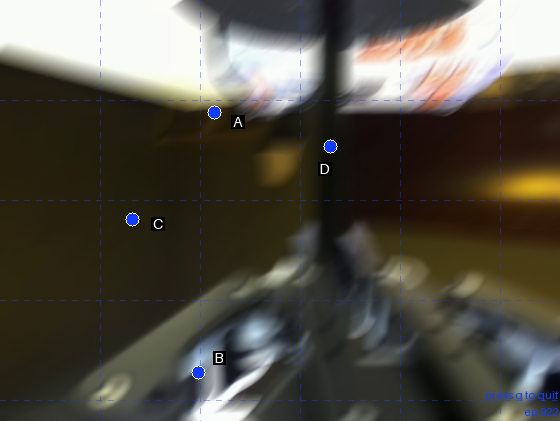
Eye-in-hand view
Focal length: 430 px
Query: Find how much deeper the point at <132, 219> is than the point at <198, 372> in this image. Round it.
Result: 3.0 m
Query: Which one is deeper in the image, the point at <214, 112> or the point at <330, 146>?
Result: the point at <214, 112>
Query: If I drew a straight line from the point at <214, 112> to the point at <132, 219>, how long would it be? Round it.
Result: 1.0 m
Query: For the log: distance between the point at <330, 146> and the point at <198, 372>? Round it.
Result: 0.1 m
